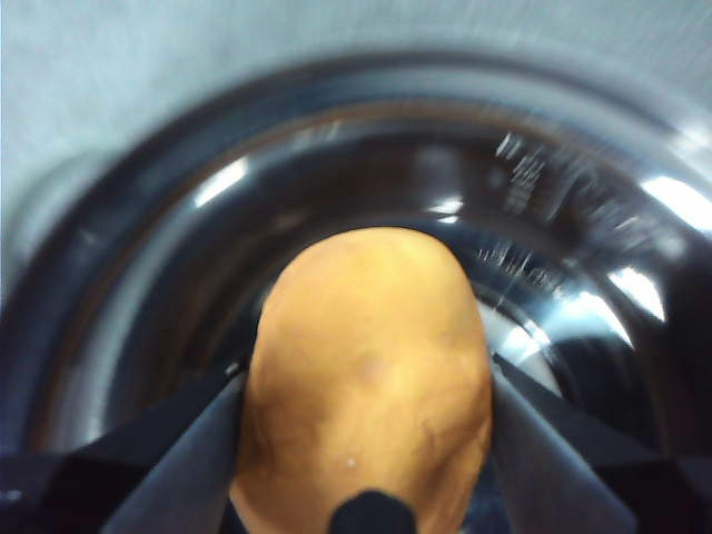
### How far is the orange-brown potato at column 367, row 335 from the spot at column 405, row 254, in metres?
0.022m

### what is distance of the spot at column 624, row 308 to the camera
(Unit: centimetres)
17.8cm

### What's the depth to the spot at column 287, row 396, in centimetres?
9.6cm

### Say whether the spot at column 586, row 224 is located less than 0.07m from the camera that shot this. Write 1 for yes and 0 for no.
0

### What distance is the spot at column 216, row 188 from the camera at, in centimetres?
17.9cm

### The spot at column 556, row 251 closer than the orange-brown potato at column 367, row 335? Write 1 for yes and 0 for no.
0

